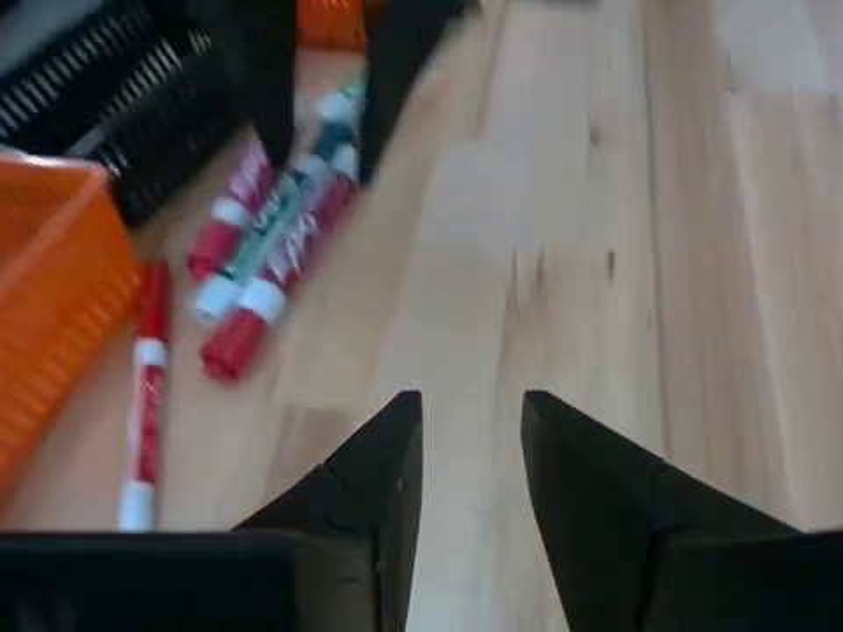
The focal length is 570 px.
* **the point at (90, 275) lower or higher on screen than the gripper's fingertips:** higher
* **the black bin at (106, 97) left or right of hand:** left
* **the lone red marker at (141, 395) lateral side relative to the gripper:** left
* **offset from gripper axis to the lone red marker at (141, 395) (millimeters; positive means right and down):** -116, 43
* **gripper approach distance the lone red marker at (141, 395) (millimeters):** 92
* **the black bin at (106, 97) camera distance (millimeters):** 337
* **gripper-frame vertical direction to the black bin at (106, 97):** up
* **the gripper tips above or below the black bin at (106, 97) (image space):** below
